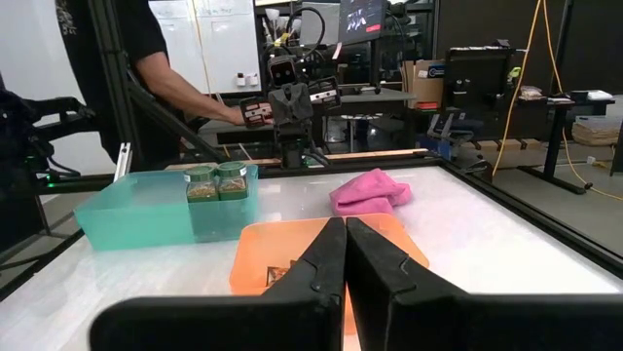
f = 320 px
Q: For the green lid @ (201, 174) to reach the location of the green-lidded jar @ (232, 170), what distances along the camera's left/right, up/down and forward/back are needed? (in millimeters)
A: 40 millimetres right, 6 millimetres up, 15 millimetres forward
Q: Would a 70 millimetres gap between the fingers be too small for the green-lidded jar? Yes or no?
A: No
